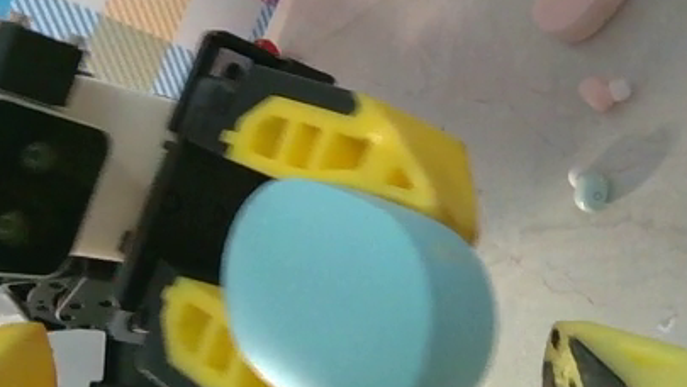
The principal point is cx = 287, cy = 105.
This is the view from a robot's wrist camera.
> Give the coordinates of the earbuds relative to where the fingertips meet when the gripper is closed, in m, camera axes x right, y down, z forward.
[0.170, -0.042, 0.272]
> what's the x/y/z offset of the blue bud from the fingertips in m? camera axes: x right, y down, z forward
[0.157, 0.009, 0.257]
